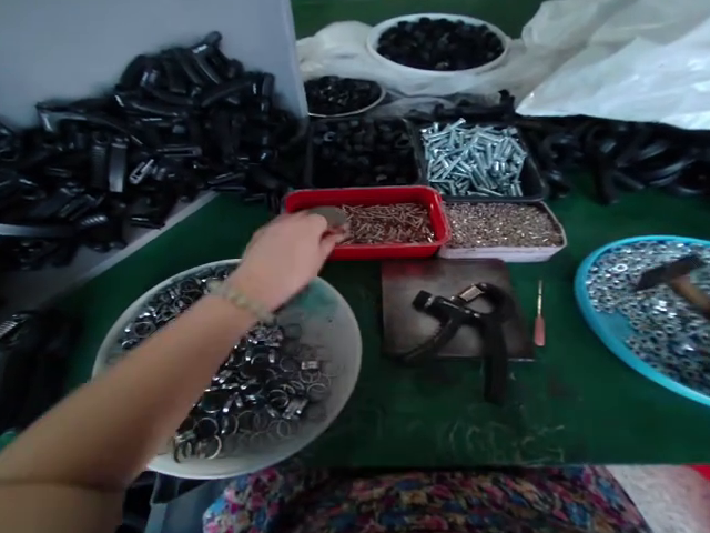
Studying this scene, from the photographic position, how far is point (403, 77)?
0.625 m

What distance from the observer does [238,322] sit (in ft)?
0.716

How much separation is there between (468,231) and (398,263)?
109 mm

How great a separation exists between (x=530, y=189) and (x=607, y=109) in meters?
0.153

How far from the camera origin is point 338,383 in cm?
36.3

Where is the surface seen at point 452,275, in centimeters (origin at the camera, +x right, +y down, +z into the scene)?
(12.0, 1.2, 43.9)

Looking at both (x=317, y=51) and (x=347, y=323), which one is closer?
(x=347, y=323)

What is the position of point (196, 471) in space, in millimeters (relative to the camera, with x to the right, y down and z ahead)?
(-142, 239, 317)

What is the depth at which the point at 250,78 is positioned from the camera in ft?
1.685

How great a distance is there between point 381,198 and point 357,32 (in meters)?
0.565

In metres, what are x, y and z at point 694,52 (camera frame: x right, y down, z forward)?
(0.376, -0.315, 0.374)

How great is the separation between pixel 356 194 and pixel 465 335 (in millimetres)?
262

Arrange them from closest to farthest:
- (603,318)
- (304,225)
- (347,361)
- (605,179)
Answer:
(304,225), (347,361), (603,318), (605,179)

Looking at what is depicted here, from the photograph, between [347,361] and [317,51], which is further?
[317,51]

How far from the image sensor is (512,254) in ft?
1.434

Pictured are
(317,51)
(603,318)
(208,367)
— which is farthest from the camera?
(317,51)

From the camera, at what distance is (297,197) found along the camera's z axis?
1.456 ft

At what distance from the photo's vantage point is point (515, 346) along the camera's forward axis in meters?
0.378

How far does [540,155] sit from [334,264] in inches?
14.60

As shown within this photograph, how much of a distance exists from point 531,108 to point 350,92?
32.3 cm

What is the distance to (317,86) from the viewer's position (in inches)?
24.79

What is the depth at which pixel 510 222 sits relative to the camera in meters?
0.464
